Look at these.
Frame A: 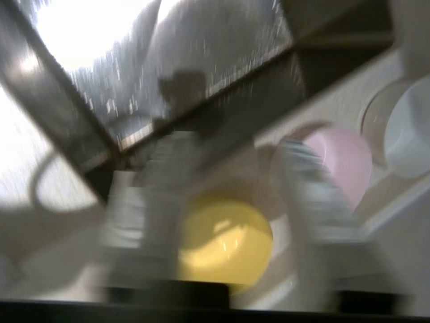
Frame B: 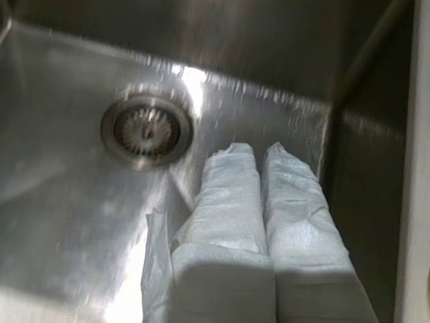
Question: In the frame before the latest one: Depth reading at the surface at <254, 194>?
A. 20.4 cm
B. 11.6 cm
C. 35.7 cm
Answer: C. 35.7 cm

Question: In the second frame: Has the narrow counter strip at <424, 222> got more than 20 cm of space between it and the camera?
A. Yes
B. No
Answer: A. Yes

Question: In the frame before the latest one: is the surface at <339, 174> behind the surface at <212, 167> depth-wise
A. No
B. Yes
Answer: B. Yes

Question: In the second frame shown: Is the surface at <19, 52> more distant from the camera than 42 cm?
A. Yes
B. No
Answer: A. Yes

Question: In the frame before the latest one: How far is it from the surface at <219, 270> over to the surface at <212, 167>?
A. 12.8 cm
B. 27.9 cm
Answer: A. 12.8 cm

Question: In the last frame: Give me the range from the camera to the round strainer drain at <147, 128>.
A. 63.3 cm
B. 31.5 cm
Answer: A. 63.3 cm

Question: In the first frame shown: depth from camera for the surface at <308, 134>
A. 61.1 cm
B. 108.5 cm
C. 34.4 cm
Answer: C. 34.4 cm

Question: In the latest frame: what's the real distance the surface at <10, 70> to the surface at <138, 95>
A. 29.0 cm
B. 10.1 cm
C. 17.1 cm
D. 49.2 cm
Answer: C. 17.1 cm

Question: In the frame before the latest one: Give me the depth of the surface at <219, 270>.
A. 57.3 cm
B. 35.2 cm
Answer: B. 35.2 cm

